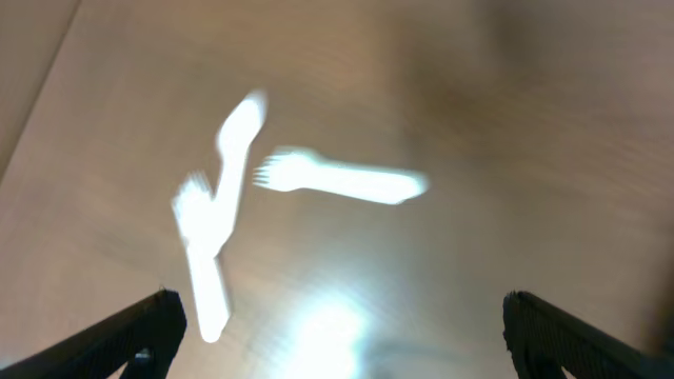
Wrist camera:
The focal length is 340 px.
Of the two, the point at (566, 352) and the point at (611, 71), the farther is the point at (611, 71).
Looking through the camera, the point at (286, 133) is about 0.36 m away.
The depth of the point at (233, 317) is 0.36 m.
The point at (189, 106) lies at roughly 0.38 m from the camera.
In the real scene, the point at (611, 71) and the point at (118, 355) are separated by 0.39 m, point to point.
Of the point at (118, 355) and the point at (253, 63), the one in front from the camera's view is the point at (118, 355).
